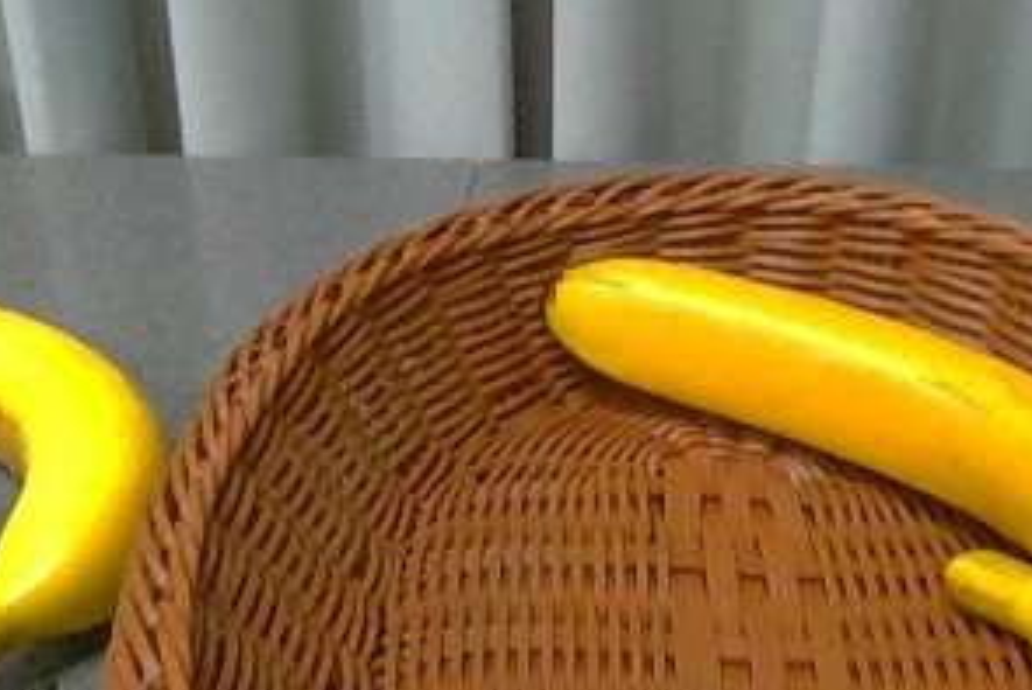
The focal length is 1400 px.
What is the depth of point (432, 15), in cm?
60.0
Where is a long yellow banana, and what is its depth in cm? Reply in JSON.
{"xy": [890, 397], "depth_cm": 35.6}
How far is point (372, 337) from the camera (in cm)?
37.0
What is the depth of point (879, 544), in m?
0.355
